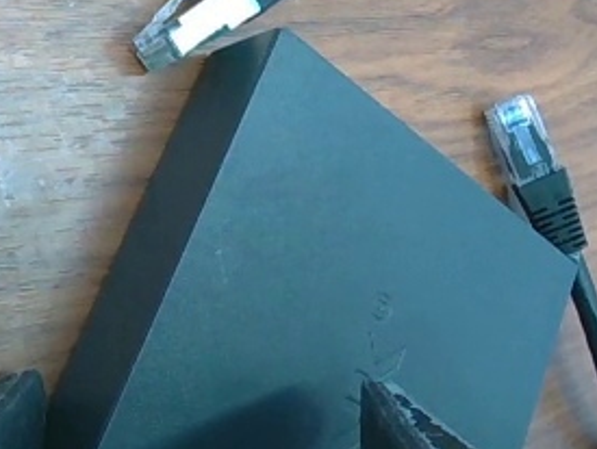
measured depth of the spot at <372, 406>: 0.135 meters.
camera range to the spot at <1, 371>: 0.146 meters.
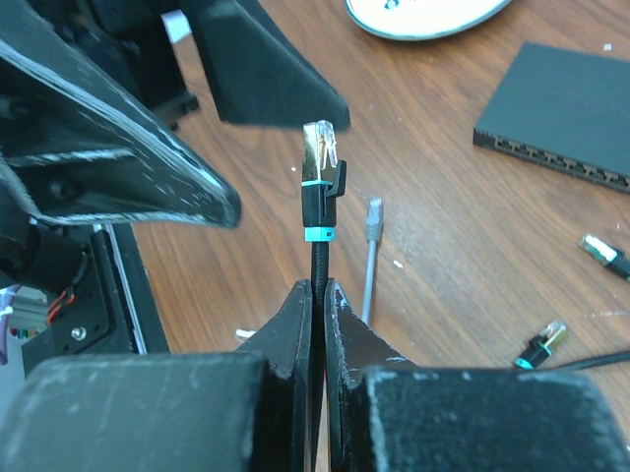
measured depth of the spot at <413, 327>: 0.310 meters.
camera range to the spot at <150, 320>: 0.394 meters.
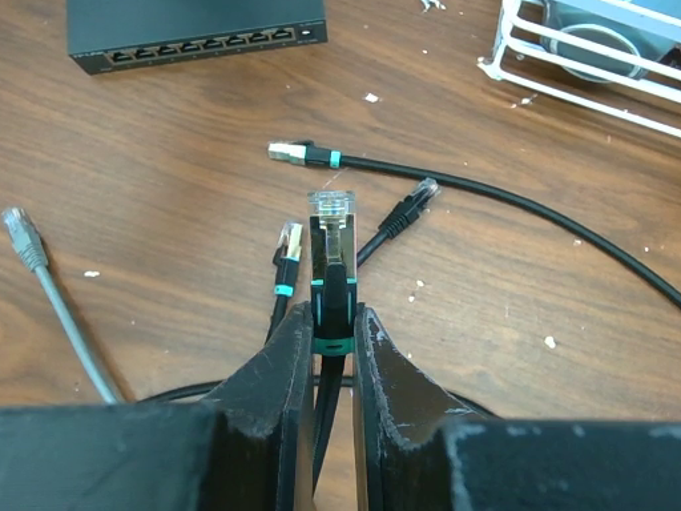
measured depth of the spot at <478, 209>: 0.315 meters.
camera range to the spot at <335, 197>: 0.129 meters.
